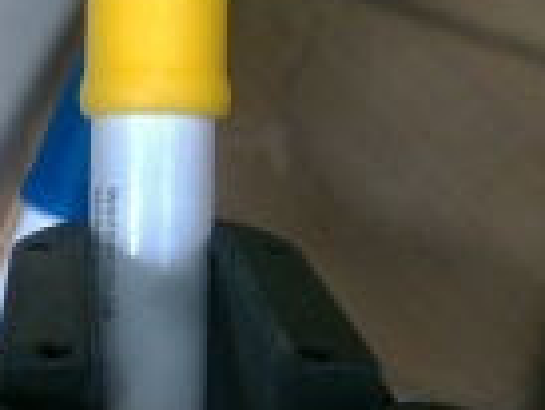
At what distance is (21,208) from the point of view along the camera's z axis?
148mm

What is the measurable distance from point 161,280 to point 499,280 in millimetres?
79

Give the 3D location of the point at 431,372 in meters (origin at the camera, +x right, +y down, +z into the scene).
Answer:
(0.026, 0.029, 0.156)

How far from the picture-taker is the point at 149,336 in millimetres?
95

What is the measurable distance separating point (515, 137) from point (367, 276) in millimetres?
33

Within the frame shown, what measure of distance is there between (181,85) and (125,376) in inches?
1.28

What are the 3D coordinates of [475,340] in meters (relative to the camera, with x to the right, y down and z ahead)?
(0.033, 0.023, 0.157)

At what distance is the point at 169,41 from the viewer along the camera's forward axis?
0.312 feet

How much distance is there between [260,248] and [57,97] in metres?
0.066

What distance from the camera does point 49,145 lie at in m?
0.139

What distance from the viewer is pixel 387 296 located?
15.6 cm

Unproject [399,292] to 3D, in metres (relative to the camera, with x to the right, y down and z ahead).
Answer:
(0.021, 0.015, 0.156)

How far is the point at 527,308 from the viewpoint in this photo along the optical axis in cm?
15.7

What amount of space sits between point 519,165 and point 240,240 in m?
0.073

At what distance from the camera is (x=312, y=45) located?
0.155m

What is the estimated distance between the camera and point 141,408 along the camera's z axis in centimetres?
9.4

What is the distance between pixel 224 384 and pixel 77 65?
6.9 cm

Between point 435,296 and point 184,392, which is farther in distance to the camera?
point 435,296

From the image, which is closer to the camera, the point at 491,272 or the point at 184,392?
the point at 184,392

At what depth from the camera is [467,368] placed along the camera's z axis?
157mm

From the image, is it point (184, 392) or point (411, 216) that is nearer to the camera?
point (184, 392)
